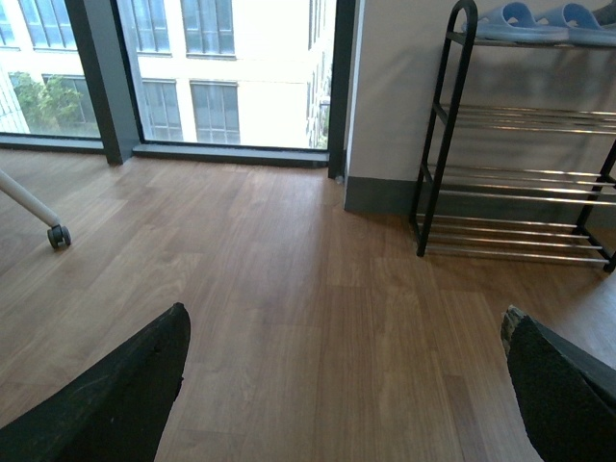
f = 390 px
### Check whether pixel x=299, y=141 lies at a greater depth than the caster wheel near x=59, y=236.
Yes.

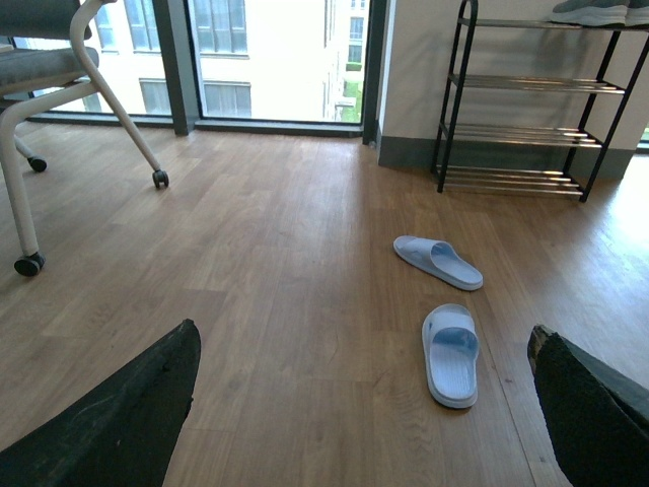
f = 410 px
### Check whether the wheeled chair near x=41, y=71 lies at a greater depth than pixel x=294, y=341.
Yes.

